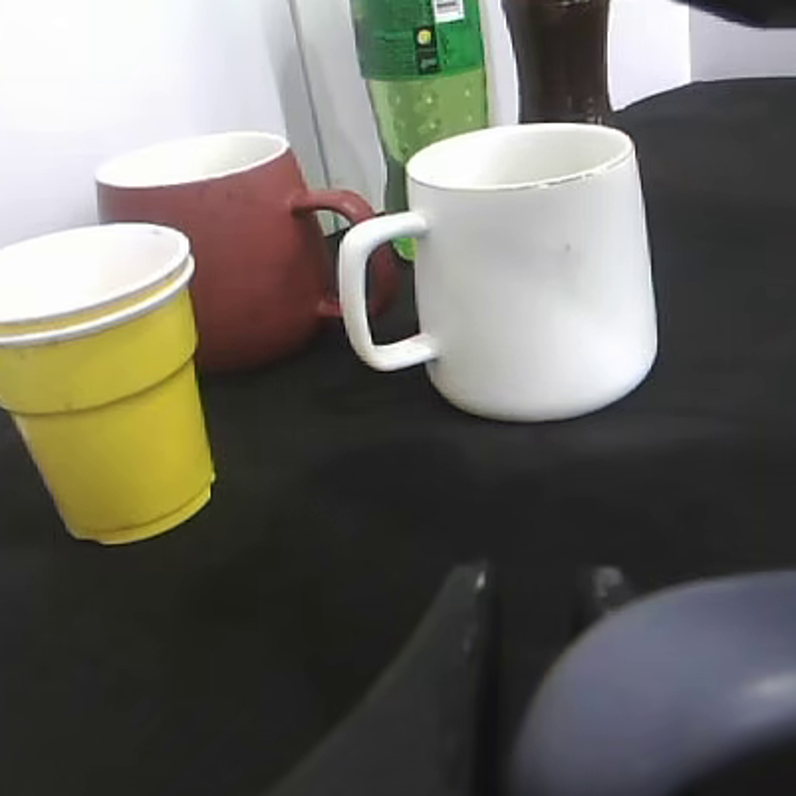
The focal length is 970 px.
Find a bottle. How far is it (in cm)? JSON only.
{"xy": [558, 16], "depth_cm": 53.5}
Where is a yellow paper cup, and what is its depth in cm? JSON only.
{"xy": [72, 322], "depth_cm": 26.7}
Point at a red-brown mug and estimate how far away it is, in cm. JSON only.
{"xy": [231, 189], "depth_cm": 37.8}
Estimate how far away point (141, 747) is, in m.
0.23
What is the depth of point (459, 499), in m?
0.30
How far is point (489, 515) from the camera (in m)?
0.29
